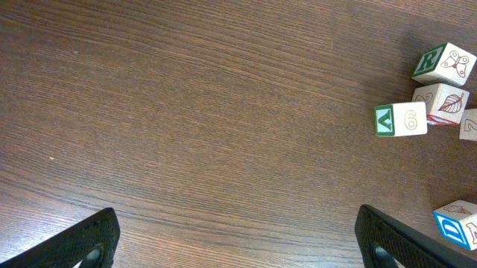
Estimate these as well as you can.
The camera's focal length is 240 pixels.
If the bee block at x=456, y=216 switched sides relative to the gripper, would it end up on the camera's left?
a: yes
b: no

a

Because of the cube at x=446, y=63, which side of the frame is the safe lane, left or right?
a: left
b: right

a

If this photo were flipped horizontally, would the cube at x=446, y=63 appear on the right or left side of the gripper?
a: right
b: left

b

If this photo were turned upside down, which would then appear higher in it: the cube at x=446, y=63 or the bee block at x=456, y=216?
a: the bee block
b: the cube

a

